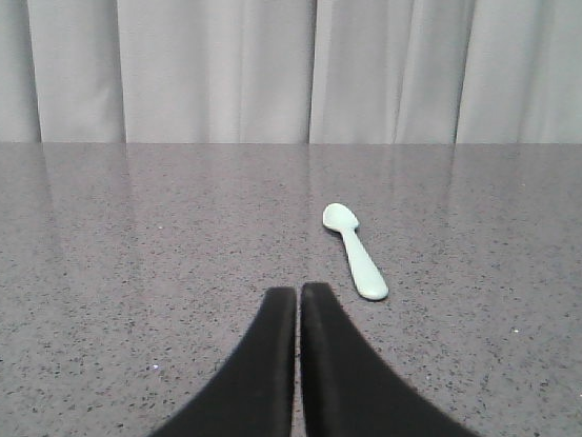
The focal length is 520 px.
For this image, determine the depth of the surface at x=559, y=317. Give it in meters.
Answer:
0.359 m
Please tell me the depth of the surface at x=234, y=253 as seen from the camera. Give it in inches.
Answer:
17.3 in
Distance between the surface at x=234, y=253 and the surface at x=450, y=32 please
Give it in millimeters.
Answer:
516 mm
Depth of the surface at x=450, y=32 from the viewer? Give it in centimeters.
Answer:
75.1 cm
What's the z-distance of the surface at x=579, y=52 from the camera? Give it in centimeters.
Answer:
78.3 cm
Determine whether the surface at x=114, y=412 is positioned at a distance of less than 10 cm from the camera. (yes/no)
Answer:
no
